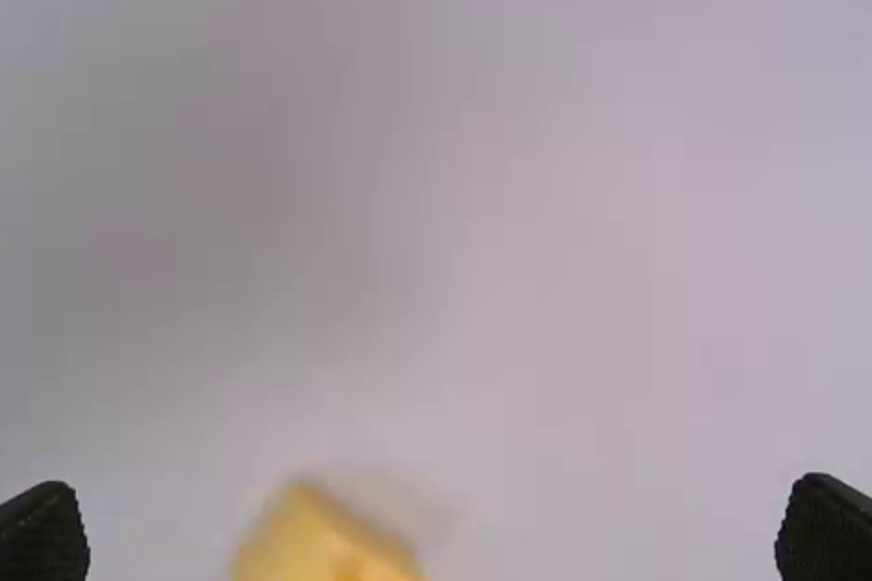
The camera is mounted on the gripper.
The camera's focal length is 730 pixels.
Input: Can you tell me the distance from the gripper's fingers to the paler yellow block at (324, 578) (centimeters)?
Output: 11.9 cm
